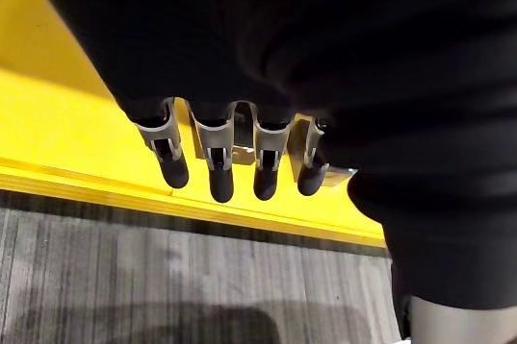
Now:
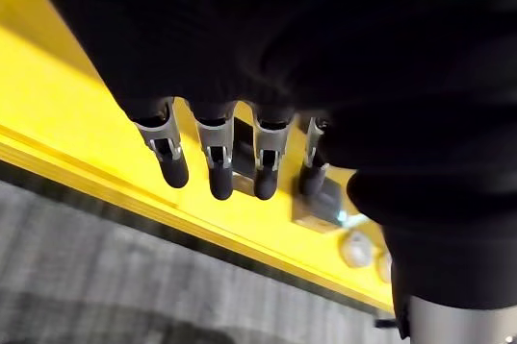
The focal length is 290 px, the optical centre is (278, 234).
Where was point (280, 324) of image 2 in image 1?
[311, 289]
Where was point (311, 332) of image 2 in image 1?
[346, 291]
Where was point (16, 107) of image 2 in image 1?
out of view
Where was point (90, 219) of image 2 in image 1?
[99, 226]
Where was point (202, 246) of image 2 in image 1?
[214, 229]
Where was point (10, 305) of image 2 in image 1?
[48, 322]
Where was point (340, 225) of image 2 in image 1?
hidden
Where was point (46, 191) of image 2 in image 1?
[49, 209]
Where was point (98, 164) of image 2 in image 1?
[80, 169]
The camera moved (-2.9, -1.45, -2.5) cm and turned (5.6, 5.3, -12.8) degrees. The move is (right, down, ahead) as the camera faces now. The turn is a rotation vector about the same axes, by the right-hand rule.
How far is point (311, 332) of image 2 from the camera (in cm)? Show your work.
In image 1: (346, 291)
Lens distortion: small
Without the rotation = (346, 291) rotated by (-5.6, -5.3, 12.8) degrees = (302, 331)
Disparity in x = 302 - 311 = -9 px, too small to triangulate
Depth by eye ≈ 82.4 cm
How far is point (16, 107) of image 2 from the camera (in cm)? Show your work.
In image 1: out of view, so can't triangulate
Depth by eye ≈ 34.2 cm
